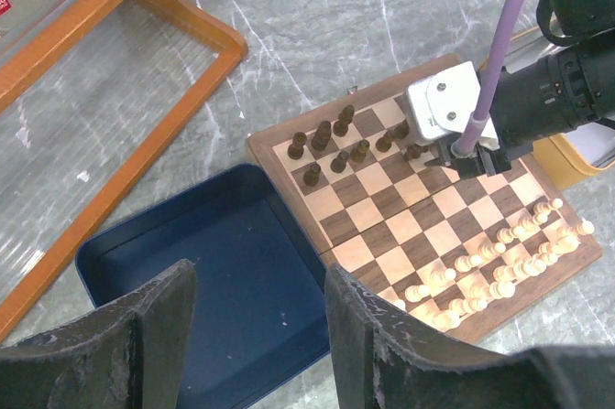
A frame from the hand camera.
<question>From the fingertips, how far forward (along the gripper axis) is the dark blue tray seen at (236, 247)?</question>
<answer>roughly 15.2 centimeters</answer>
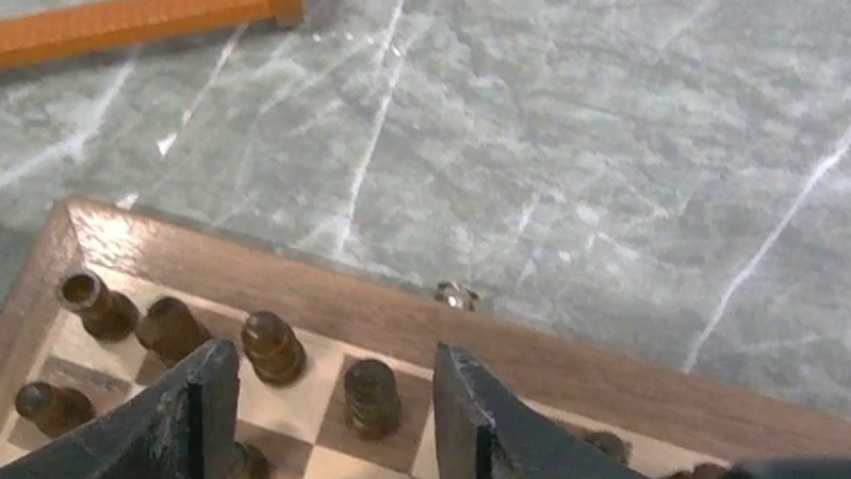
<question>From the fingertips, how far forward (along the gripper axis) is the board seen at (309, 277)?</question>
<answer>roughly 8.0 centimeters</answer>
